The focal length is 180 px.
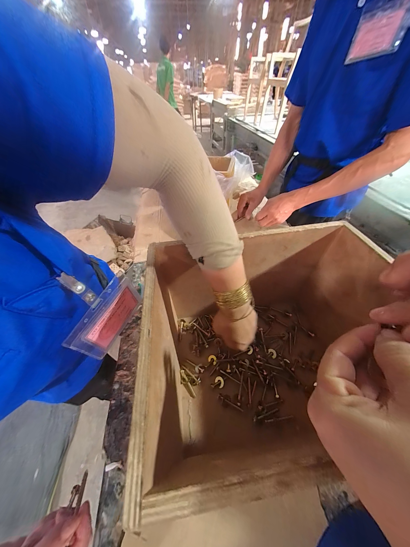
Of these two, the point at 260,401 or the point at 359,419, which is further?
the point at 260,401

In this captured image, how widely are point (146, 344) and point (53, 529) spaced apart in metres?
0.214

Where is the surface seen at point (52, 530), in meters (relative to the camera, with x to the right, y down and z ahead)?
(-0.153, 0.258, 0.179)

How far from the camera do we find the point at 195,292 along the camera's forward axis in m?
0.367

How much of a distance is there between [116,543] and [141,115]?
494mm

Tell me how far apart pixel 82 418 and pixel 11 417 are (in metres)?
0.427

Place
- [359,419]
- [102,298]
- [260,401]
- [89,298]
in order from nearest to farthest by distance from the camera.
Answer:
[359,419] < [89,298] < [102,298] < [260,401]

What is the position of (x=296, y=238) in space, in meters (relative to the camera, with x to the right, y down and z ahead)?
(0.151, -0.058, 0.294)

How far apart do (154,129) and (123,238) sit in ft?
6.327

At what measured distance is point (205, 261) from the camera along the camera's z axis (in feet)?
0.738

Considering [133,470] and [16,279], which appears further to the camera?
[16,279]

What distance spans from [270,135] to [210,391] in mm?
2887

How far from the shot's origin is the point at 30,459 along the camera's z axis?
89.3 cm

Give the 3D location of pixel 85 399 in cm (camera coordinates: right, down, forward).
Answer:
(-33.6, 35.4, 50.0)

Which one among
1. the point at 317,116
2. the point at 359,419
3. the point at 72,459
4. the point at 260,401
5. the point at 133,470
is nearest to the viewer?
the point at 359,419

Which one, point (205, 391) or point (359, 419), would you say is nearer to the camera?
point (359, 419)

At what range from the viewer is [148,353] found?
0.165m

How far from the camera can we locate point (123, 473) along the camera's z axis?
11.02 inches

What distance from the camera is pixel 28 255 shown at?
160 millimetres

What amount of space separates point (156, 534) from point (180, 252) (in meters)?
0.385

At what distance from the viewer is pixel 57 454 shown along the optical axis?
88.6 centimetres

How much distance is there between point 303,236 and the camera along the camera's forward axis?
0.292m

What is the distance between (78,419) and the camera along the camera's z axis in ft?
3.209
